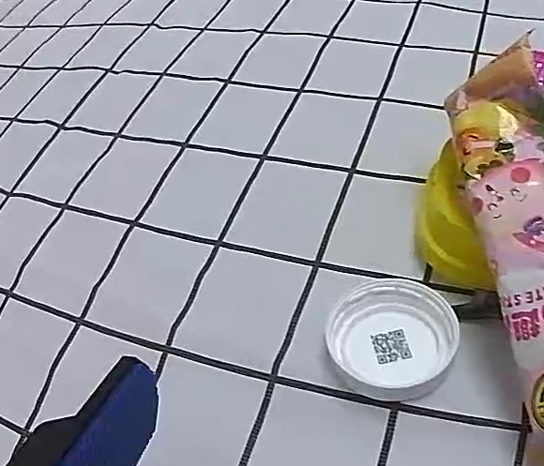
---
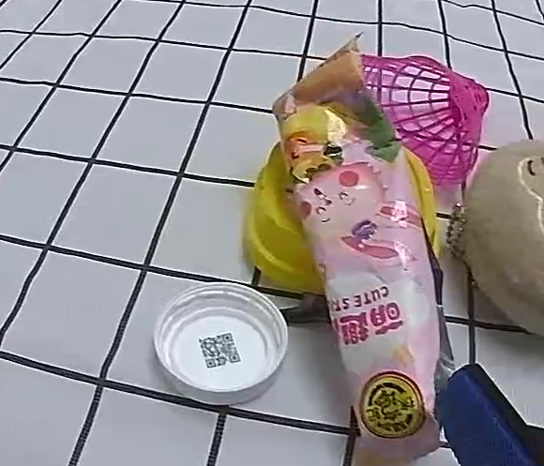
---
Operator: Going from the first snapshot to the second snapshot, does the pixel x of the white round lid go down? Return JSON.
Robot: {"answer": "yes"}
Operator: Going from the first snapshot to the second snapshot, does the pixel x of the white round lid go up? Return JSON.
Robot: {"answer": "no"}
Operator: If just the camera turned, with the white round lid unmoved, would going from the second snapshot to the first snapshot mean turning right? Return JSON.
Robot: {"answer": "no"}
